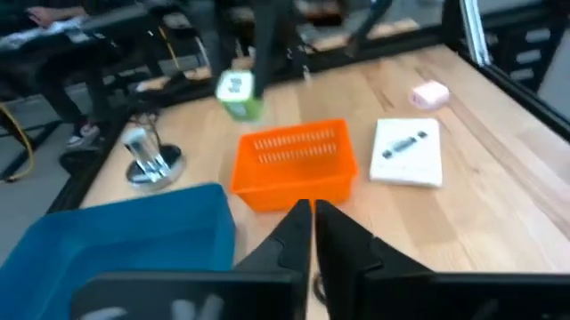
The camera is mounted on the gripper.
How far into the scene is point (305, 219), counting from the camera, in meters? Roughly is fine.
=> Close to 0.09 m.
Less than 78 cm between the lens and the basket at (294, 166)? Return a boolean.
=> True
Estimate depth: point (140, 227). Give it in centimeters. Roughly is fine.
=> Close to 38 cm.
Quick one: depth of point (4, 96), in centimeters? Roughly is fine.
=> The camera is 303 cm from point (4, 96).
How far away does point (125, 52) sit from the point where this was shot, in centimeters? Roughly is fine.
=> The camera is 255 cm from point (125, 52).
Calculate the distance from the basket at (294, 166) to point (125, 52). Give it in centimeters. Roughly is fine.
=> 276 cm
